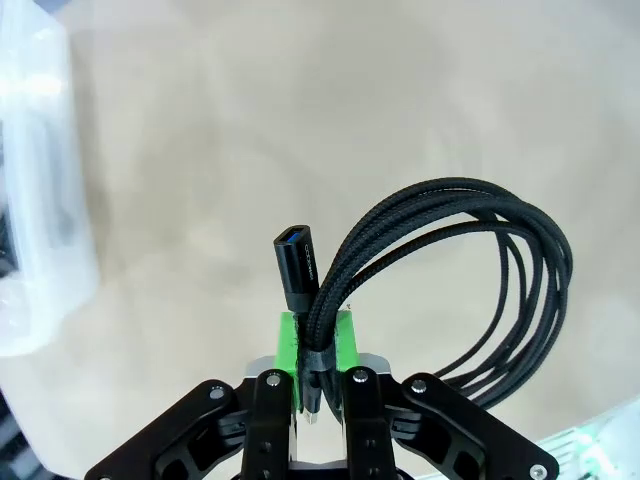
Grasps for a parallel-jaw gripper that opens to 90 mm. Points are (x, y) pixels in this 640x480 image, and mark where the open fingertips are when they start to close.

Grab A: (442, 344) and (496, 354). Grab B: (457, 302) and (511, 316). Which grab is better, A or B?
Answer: A

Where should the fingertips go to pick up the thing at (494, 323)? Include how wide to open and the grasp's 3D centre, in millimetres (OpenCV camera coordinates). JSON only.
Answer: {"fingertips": [[464, 337], [482, 354]], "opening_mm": 28, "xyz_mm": [145, 94, 311]}

